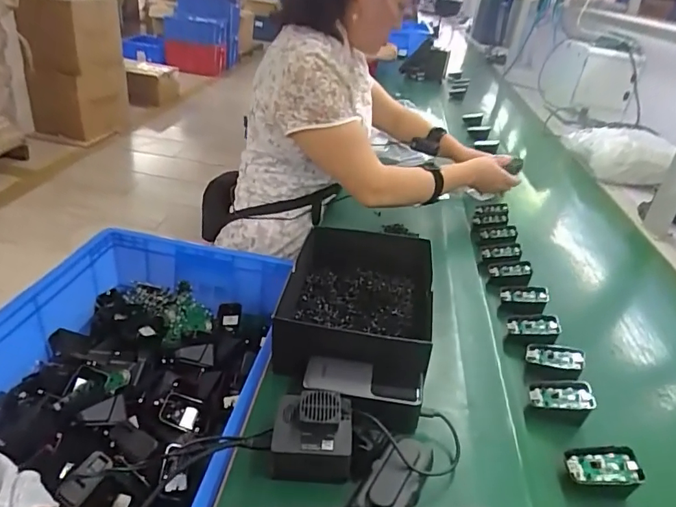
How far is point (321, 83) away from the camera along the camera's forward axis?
0.859 metres

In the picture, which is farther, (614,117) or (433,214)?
(614,117)

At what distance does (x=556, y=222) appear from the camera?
1499 millimetres

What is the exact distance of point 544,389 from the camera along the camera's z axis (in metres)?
0.598

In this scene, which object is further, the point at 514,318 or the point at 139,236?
the point at 139,236

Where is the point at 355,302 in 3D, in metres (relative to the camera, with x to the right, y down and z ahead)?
(0.025, 0.072, 0.723)

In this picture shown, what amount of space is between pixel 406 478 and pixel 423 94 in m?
2.439

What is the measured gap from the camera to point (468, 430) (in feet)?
1.833

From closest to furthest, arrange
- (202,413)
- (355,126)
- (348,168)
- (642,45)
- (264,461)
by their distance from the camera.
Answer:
(264,461)
(202,413)
(355,126)
(348,168)
(642,45)

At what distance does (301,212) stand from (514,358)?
52.3cm

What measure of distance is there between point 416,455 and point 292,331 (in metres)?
0.191

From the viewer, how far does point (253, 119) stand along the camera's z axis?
0.980 metres

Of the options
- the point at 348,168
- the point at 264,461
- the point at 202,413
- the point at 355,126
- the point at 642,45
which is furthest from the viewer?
the point at 642,45

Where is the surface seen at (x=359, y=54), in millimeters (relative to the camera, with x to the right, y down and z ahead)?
(51, -467, 1144)

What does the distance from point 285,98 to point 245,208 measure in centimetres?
26.9

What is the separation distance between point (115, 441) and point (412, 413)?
394 mm

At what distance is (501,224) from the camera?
0.977 meters

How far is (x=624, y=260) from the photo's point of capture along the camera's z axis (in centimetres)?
133.5

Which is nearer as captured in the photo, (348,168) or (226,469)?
(226,469)

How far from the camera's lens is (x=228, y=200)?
114.2cm

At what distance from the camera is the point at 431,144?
1.240 metres

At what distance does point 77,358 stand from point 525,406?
667mm

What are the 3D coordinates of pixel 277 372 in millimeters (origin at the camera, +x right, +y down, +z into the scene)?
(-76, 150, 617)
